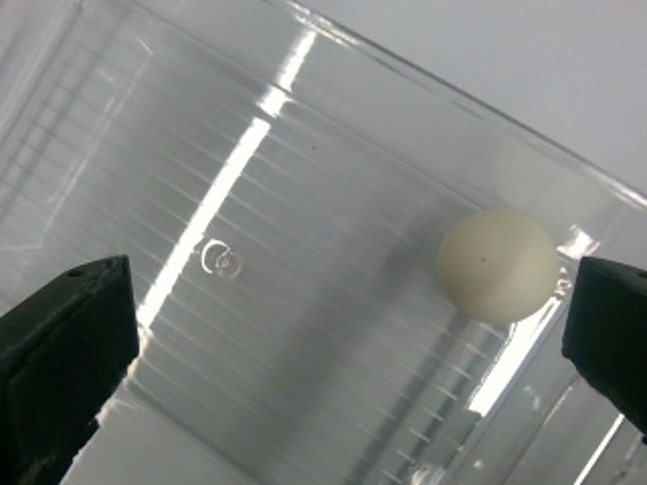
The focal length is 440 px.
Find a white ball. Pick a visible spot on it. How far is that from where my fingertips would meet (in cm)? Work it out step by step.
Where the fingertips would meet: at (348, 271), depth ≈ 11.4 cm
White ball: at (498, 259), depth ≈ 14.0 cm
Ahead = object depth − fingertip depth = 14.0 − 11.4 = 2.6 cm
Right of the fingertips ≈ 5.0 cm
Down from the fingertips ≈ -0.2 cm
Total distance = √(ahead² + right² + down²) = √(2.6² + 5.0² + (-0.2)²) = 5.6 cm
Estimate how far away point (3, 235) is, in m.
0.21
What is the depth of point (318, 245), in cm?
18.9
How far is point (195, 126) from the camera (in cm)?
19.7
